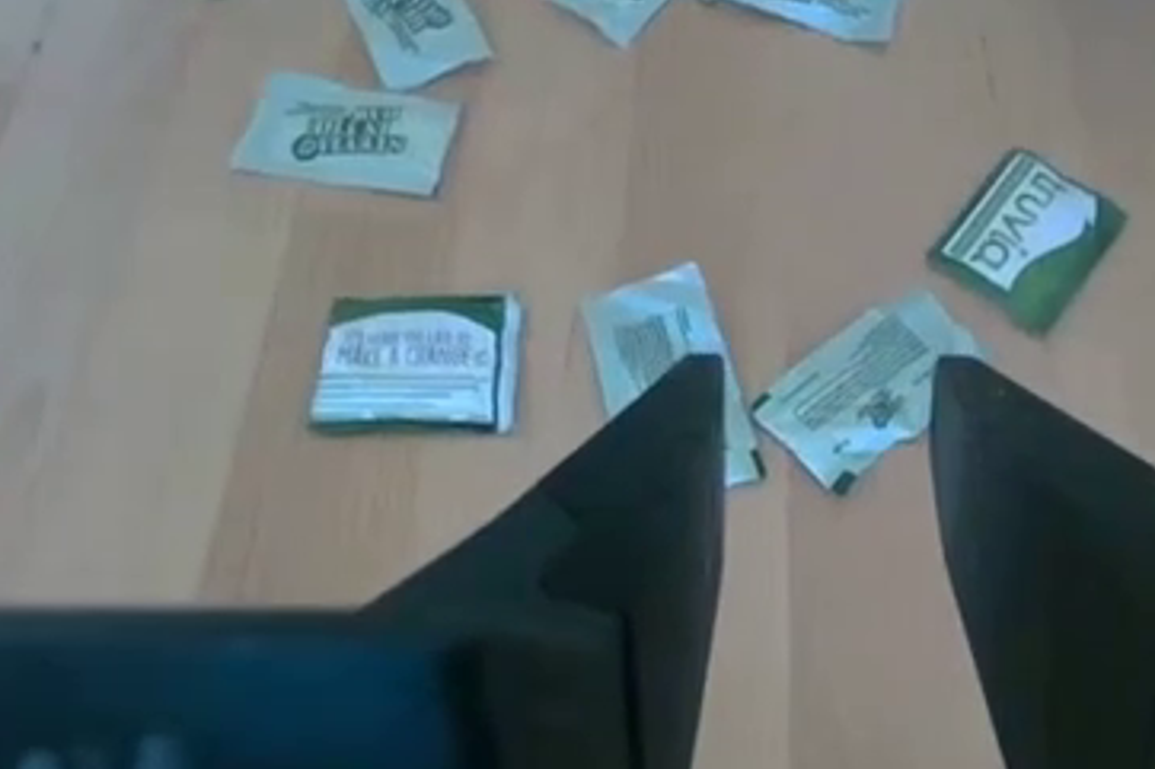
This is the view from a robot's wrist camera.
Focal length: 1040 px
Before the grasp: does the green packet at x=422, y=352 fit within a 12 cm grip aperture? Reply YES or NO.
YES.
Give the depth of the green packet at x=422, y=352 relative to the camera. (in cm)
27.7
